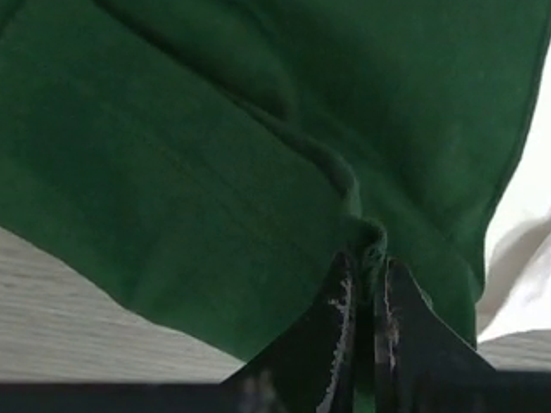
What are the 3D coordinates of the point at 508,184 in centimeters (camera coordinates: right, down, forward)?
(8.3, -0.8, 23.3)

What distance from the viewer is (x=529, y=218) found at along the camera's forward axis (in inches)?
9.55

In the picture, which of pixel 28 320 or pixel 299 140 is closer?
pixel 299 140

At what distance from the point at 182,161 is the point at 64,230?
0.144ft

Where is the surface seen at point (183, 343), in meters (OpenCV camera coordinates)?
(-0.032, 0.049, 0.252)

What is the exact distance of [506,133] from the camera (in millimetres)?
224

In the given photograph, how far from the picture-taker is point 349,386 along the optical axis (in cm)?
7.9

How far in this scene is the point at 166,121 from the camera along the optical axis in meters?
0.219

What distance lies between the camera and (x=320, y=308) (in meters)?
0.110

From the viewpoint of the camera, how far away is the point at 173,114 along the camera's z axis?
0.717 feet

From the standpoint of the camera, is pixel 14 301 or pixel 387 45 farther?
pixel 14 301

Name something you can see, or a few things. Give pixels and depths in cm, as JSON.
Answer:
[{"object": "green sleeve", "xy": [265, 30], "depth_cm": 21.9}]

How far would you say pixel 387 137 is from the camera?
225 mm

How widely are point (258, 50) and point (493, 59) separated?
0.250ft

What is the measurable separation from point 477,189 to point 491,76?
40mm

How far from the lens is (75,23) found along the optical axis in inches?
8.52

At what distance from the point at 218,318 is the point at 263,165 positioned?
0.173 feet
